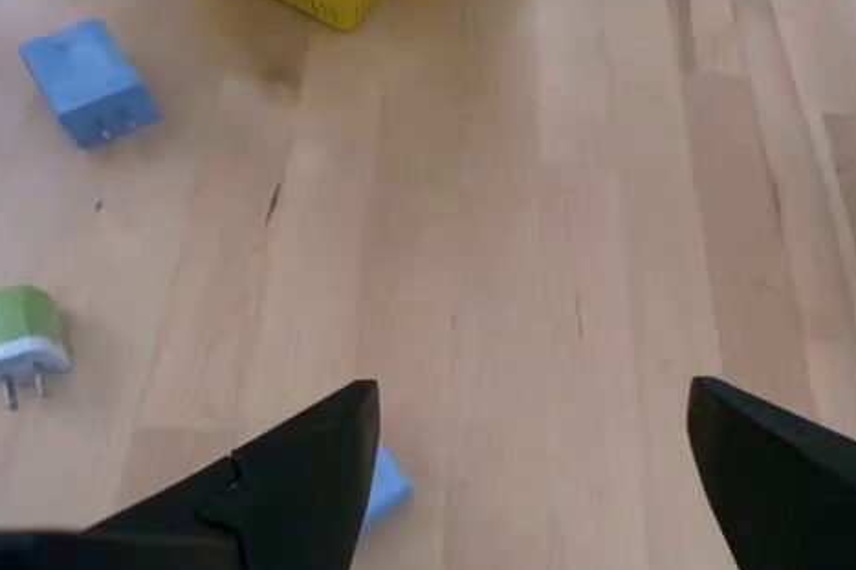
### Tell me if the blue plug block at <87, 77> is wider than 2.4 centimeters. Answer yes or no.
Yes

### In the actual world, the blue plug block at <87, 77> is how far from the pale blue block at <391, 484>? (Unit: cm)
Roughly 26.1 centimeters in a straight line.

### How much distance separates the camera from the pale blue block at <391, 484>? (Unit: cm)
The depth is 24.1 centimeters.

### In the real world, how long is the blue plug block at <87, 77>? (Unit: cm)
Roughly 6.0 centimeters at its longest.

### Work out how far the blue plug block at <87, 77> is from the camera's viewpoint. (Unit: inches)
I'd estimate 11.9 inches.

